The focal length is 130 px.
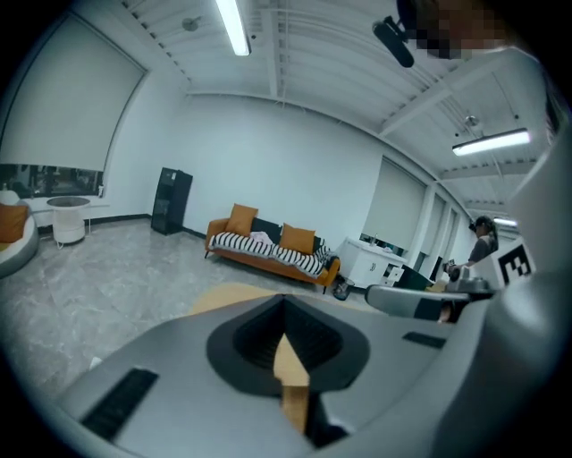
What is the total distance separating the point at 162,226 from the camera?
1768 mm

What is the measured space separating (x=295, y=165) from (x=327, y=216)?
0.963 m

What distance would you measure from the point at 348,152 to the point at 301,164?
0.852 meters

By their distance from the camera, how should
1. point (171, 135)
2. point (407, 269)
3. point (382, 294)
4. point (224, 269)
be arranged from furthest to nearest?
point (407, 269)
point (171, 135)
point (224, 269)
point (382, 294)

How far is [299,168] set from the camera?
2037 millimetres

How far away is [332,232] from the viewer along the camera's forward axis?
2199mm

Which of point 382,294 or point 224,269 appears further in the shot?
point 224,269

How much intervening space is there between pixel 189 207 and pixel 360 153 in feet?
10.425

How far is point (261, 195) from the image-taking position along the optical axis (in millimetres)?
2099

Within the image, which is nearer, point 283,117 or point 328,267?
point 328,267

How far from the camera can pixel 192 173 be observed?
2.017m

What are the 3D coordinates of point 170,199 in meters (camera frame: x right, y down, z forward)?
(-1.769, -0.479, 1.715)

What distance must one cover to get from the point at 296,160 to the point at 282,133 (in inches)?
20.37

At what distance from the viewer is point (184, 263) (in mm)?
1360

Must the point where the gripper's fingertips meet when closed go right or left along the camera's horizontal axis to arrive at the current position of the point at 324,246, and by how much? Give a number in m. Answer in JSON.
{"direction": "right", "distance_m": 0.639}

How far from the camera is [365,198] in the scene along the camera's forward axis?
2127 millimetres

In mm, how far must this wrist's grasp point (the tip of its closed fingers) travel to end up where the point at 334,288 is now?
2148

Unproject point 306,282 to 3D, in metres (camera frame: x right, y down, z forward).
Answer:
(0.323, 0.773, 1.903)

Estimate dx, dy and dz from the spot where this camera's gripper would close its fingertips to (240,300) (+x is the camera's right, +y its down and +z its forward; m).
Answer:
(-0.217, 0.286, 0.484)

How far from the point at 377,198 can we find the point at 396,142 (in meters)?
1.109

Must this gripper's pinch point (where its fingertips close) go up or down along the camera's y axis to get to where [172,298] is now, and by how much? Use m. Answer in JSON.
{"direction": "down", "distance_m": 0.507}

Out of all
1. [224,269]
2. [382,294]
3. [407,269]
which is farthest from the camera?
[407,269]

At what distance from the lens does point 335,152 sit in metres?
1.995

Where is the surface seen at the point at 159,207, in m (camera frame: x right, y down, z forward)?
(-2.018, -0.354, 1.723)

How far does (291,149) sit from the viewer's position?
1986 millimetres

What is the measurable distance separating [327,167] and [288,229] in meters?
1.199
